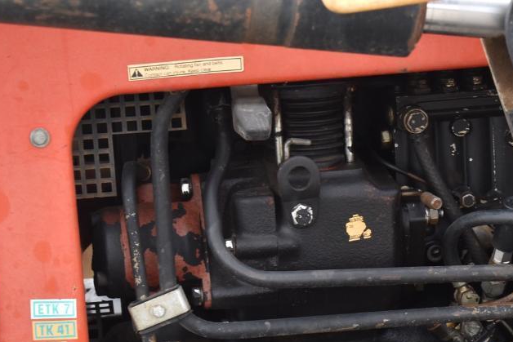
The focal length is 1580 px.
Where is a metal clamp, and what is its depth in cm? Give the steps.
Pixel: (158, 309)
Opposite edges: (132, 321), (186, 299)
Span in pixels = sqrt((186 - 132)^2 + (321 - 299)^2) = 58 px
Physical span ≈ 8.2 cm
Distance from the camera = focal length * physical span / span in pixels = 1580 * 8.2 / 58 = 223.4 cm
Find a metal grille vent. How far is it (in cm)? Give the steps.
Pixel: (103, 135)
Opposite edges: (75, 193), (150, 93)
Span in pixels = sqrt((150 - 75)^2 + (193 - 93)^2) = 125 px
Physical span ≈ 17.9 cm
Distance from the camera = focal length * physical span / span in pixels = 1580 * 17.9 / 125 = 226.3 cm
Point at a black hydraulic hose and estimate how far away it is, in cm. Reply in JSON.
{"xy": [385, 319], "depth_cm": 228.8}
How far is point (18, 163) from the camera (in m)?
2.122
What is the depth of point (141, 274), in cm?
225.4
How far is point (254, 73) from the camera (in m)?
2.157
